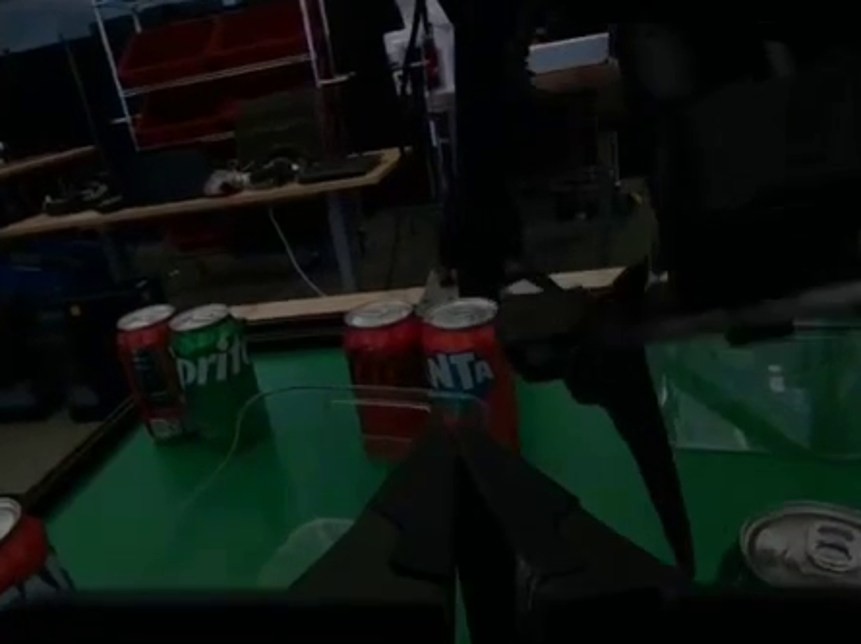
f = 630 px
[request] Does the right side of the frame lie nearer to the green can at pixel (207, 331) than the left side does?
[reply] no
[request] If the photo is flipped horizontally, on which side of the red soda can at pixel (384, 322) would the green can at pixel (207, 331) appear: left or right?
[reply] right
